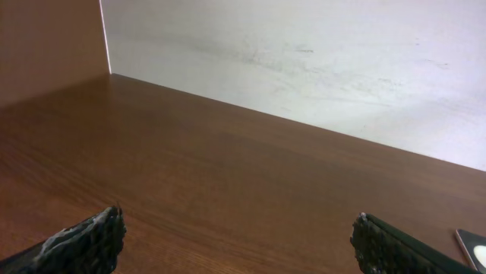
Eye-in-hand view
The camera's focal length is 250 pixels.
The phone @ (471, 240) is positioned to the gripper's right.
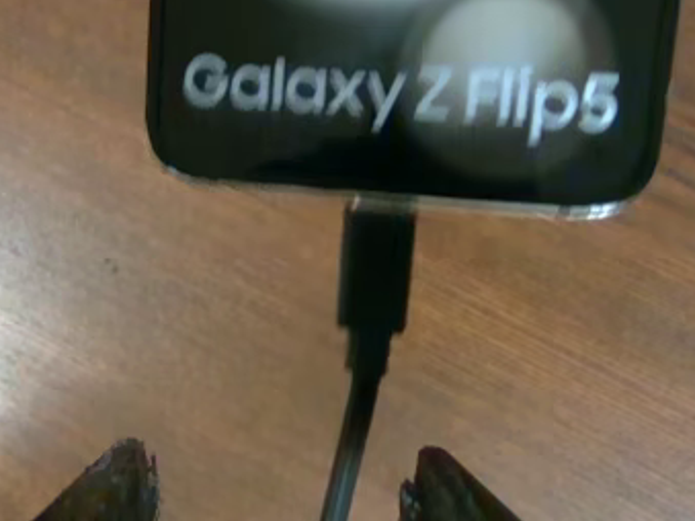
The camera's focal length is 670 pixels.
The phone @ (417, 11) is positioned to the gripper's right.
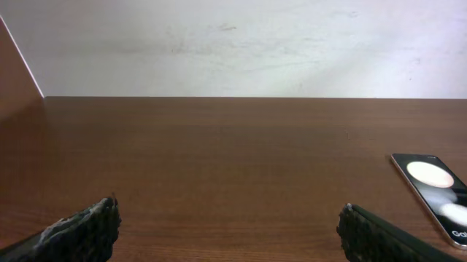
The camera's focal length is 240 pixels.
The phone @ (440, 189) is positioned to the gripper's right.
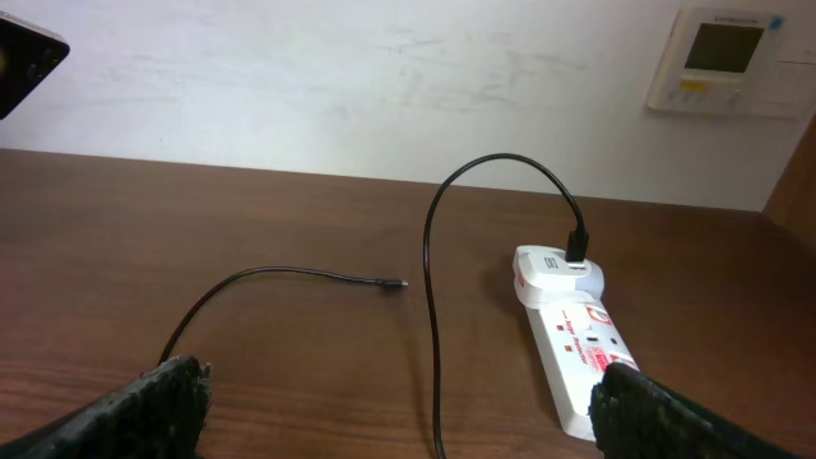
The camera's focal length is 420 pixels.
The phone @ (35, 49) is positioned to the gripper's left.
